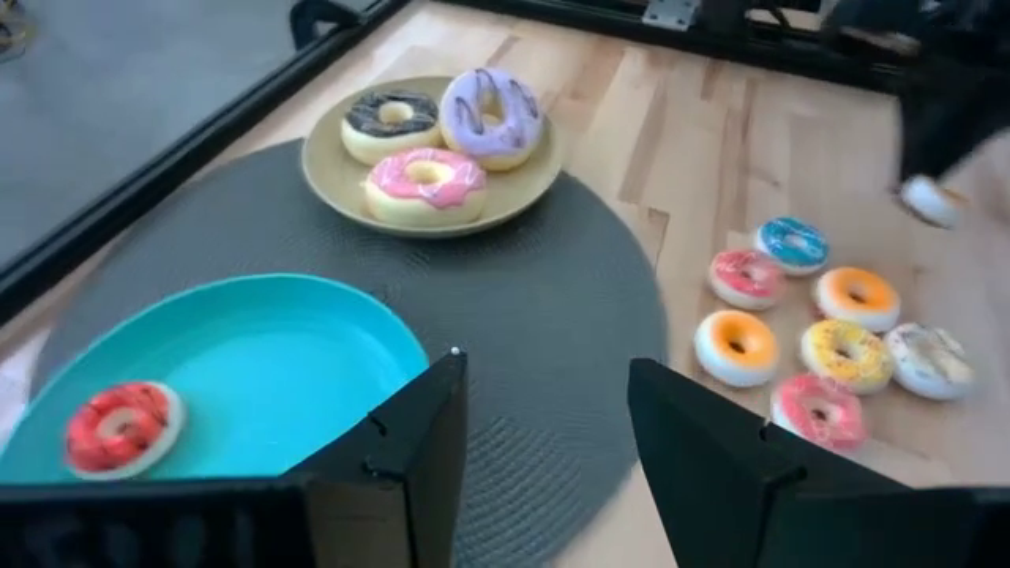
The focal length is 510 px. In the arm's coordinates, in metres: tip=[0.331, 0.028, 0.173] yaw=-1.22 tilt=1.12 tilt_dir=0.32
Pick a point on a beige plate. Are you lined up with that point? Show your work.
Beige plate: pixel (330, 174)
Spot straight below the gripper: below the picture
Error right in the picture ~ -0.137 m
Error up in the picture ~ 0.268 m
Picture right, in the arm's axes = (cos(yaw), sin(yaw)) = (cos(-1.22), sin(-1.22)) = (0.344, -0.939)
Picture up, in the arm's axes = (-sin(yaw), cos(yaw)) = (0.939, 0.344)
Move = error right * picture right + error up * picture up = -0.137 * (0.344, -0.939) + 0.268 * (0.939, 0.344) = (0.205, 0.221) m
Goal = tip + move = (0.331, 0.028) + (0.205, 0.221) = (0.536, 0.249) m
Length of the move = sqrt(0.205**2 + 0.221**2) = 0.301 m
Lined up (within 0.02 m)? 0.301 >= 0.02, so no
